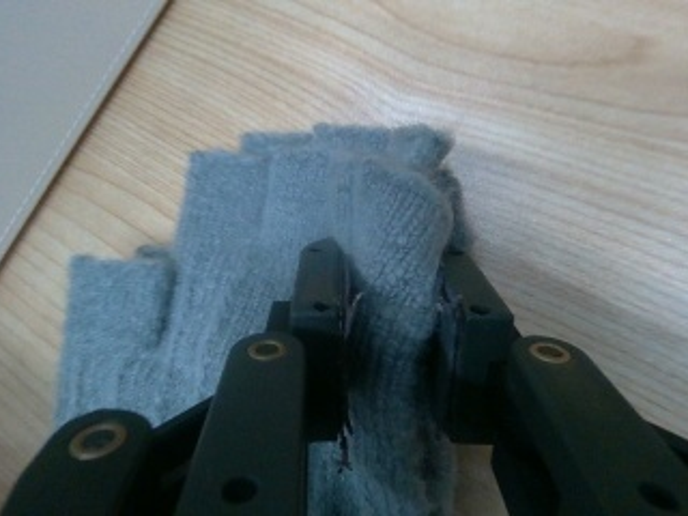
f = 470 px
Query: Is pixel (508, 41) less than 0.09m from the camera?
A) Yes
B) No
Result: B)
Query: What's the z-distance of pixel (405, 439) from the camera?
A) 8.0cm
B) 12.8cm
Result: A)
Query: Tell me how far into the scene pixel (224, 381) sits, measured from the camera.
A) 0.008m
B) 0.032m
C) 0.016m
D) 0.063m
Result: D)
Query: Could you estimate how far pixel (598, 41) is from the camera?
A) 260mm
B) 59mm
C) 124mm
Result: C)
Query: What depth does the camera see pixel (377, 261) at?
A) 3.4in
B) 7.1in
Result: A)
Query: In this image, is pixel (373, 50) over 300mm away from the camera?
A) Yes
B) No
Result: B)
